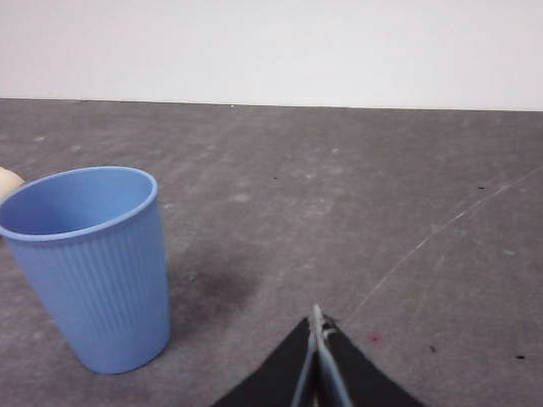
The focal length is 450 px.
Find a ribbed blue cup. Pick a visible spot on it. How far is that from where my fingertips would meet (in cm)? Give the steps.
Where the fingertips would meet: pixel (316, 328), depth ≈ 13.4 cm
Ribbed blue cup: pixel (114, 252), depth ≈ 23.0 cm
Ahead = object depth - fingertip depth = 23.0 - 13.4 = 9.6 cm
Right of the fingertips ≈ -10.2 cm
Down from the fingertips ≈ -2.0 cm
Total distance = √(ahead² + right² + down²) = √(9.6² + (-10.2)² + (-2.0)²) = 14.1 cm
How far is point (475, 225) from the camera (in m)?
0.41
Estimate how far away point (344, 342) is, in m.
0.11
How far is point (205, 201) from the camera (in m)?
0.47
